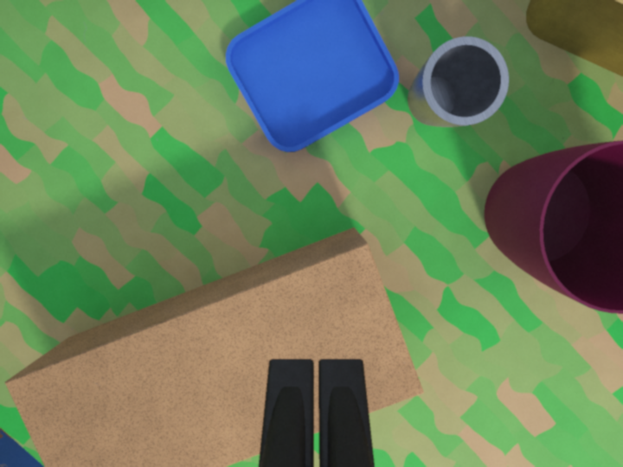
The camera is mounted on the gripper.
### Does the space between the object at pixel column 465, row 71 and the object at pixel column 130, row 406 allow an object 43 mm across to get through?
Yes.

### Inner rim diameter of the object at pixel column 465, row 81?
Roughly 42 mm.

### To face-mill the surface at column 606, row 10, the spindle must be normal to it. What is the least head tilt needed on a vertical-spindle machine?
Roughly 90°.

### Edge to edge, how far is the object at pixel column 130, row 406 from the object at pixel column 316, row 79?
Roughly 69 mm.

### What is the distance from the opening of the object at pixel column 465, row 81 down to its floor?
Roughly 77 mm.

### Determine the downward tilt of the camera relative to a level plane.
Roughly 83°.

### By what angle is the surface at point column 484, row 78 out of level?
Roughly 87°.

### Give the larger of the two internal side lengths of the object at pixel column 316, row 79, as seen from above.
Roughly 99 mm.

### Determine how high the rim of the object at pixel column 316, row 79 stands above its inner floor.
Roughly 10 mm.

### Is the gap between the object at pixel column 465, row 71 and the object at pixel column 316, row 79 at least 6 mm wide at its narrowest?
Yes.

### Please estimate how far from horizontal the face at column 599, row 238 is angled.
Roughly 83°.

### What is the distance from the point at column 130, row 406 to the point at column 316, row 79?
Roughly 256 mm.

